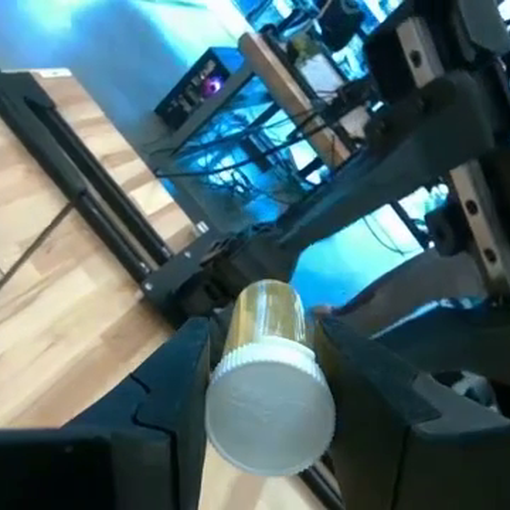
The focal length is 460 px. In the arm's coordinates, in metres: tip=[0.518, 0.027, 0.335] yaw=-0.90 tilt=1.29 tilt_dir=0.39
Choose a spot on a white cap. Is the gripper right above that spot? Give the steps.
White cap: pixel (268, 371)
Spot straight below the gripper: (256, 339)
Gap right in the image ≈ -0.015 m, ignoring height (the point only appears right of the landing spot because of the viewpoint)
Gap up in the image ≈ -0.022 m
Image right, in the arm's axes = (cos(yaw), sin(yaw)) = (cos(-0.90), sin(-0.90)) = (0.622, -0.783)
Image up, in the arm's axes = (-sin(yaw), cos(yaw)) = (0.783, 0.622)
Move = gap right × image right + gap up × image up = -0.015 × (0.622, -0.783) + (-0.022) × (0.783, 0.622) = (-0.027, -0.002) m
Target = tip + move = (0.518, 0.027) + (-0.027, -0.002) = (0.491, 0.025) m
Distance to move = √((-0.027)² + (-0.002)²) = 0.027 m
Lined up (within 0.02 m)? 0.027 ≥ 0.02, so no
